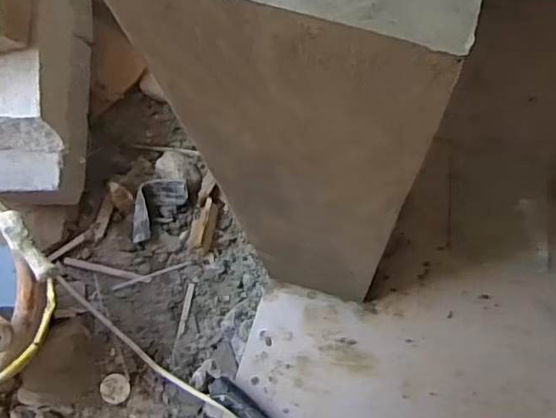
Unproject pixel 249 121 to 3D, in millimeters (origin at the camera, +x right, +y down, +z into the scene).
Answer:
(-12, -40, 255)

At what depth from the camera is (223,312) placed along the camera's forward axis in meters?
0.771

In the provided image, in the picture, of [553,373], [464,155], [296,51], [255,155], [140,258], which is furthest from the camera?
[140,258]

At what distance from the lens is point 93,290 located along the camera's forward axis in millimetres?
792

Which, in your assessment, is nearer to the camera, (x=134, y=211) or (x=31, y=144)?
(x=31, y=144)

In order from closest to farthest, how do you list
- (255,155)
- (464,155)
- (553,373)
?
(255,155), (553,373), (464,155)

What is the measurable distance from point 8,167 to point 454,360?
2.073ft

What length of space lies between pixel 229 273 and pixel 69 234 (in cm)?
24.0

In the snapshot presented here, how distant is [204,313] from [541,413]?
0.474 m

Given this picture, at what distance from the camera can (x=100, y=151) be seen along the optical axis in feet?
2.862

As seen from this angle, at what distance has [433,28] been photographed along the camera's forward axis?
158 mm

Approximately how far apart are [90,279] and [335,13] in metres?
0.716

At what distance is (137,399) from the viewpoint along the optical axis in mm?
744

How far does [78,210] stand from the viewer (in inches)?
32.69

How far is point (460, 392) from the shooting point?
2.109ft

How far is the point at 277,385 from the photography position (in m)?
0.672

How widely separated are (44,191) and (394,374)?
512mm

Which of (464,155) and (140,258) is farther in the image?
(140,258)

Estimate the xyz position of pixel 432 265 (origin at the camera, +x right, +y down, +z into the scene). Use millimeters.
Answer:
(207, 76, 692)

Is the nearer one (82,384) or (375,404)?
(375,404)

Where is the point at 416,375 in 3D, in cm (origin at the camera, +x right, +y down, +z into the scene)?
(17.7, 21.3, 65.4)

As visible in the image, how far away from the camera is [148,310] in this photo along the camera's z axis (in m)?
0.776

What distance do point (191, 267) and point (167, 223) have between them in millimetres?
75
